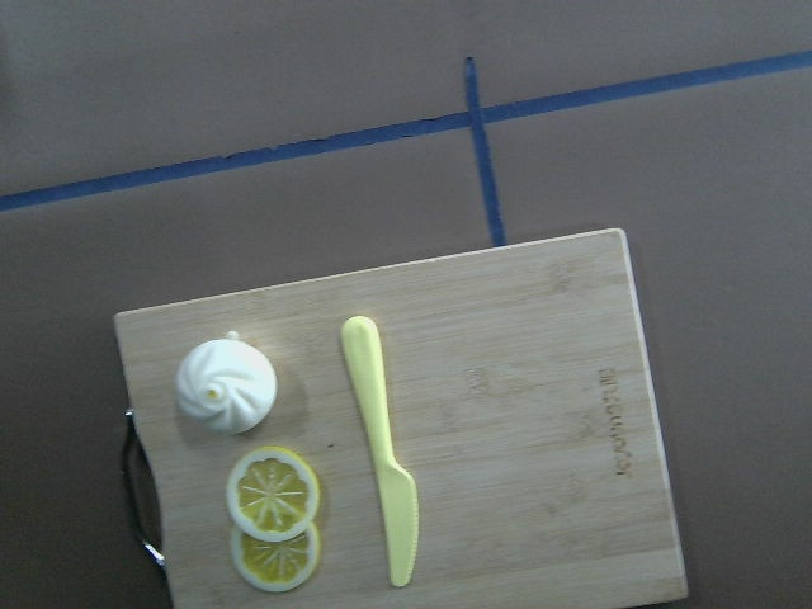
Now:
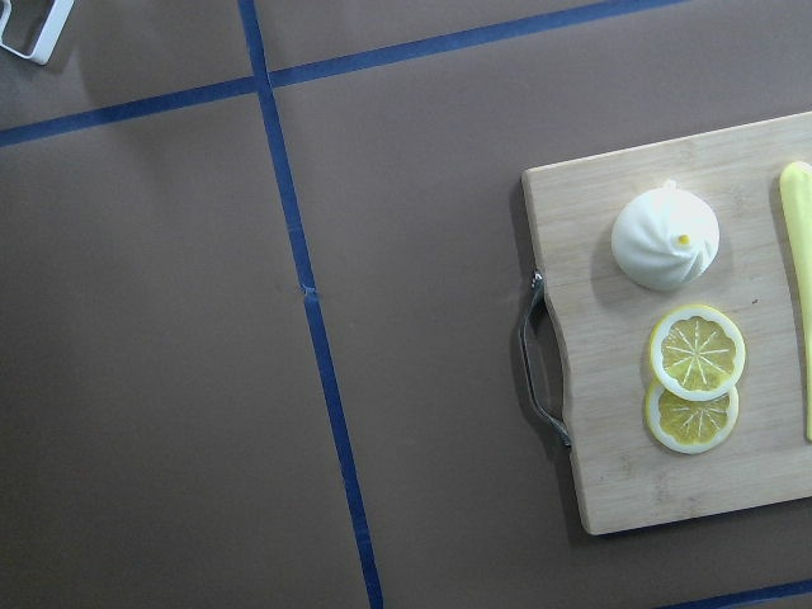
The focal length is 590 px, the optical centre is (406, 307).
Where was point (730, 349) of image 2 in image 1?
[303, 491]
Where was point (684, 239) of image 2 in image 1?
[213, 393]
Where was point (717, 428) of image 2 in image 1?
[298, 568]
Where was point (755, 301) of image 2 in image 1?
[330, 445]
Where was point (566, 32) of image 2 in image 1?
[161, 187]
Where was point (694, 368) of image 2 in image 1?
[268, 509]
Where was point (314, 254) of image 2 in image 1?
out of view
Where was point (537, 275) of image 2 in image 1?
[128, 412]
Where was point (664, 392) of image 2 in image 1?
[243, 530]
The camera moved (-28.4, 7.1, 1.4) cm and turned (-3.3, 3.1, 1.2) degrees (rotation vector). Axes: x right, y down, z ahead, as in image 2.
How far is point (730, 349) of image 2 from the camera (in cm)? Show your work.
Same point in image 1: (303, 491)
Lens distortion: small
Corrected for the turn = (303, 491) rotated by (3.3, -3.1, -1.2) degrees = (275, 459)
Parallax in x = 275 − 730 = -455 px
Pixels from centre = 275 − 406 = -131 px
Depth = (focal length × move right − pixels from centre × move ahead) / parallax = (590 × (-28.4) − (-131) × 1.4) / (-455) = (-16756 − (-183.4)) / (-455) = -16572.6 / (-455) = 36.4 cm
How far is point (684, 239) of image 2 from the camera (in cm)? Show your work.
Same point in image 1: (213, 393)
Lens distortion: small
Corrected for the turn = (213, 393) rotated by (3.3, -3.1, -1.2) degrees = (180, 364)
Parallax in x = 180 − 684 = -504 px
Pixels from centre = 180 − 406 = -226 px
Depth = (focal length × move right − pixels from centre × move ahead) / parallax = (590 × (-28.4) − (-226) × 1.4) / (-504) = (-16756 − (-316.4)) / (-504) = -16439.6 / (-504) = 32.6 cm
